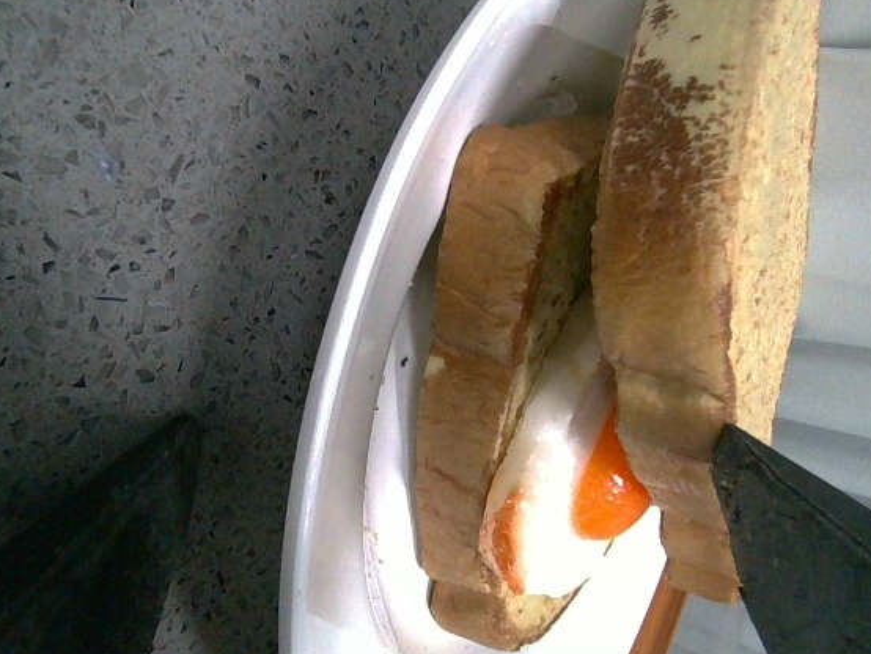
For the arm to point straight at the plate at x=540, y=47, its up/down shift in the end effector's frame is 0.05 m up.
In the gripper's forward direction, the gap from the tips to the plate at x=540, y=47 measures 0.04 m.
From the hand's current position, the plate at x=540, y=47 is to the right.
